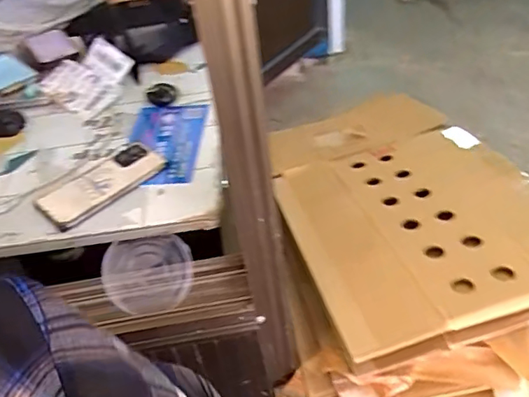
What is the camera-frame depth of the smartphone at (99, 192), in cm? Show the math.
Edges: (46, 217), (157, 152)
True size parallel to the image plane: about 16.9 cm
Size in the image = sqrt((157 - 46)^2 + (217 - 152)^2) = 129 px
Focal length: about 510 px
Depth = focal length * true size / size in the image = 510 * 16.9 / 129 = 66.8 cm
